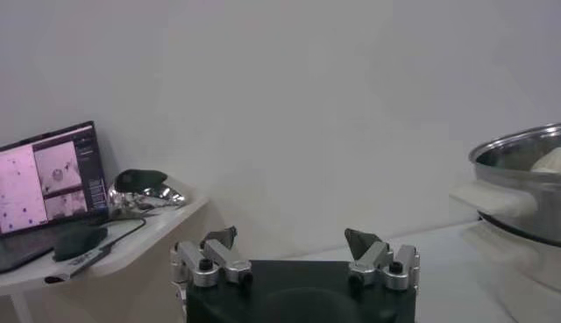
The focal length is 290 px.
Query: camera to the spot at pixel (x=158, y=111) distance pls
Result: Roughly 28.7 in.
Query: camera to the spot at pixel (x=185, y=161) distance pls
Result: Roughly 29.1 in.
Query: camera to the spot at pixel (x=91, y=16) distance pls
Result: Roughly 28.0 in.
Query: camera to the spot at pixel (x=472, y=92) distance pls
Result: Roughly 25.0 in.
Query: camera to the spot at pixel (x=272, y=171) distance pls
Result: Roughly 28.2 in.
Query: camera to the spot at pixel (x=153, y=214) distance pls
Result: Roughly 25.3 in.
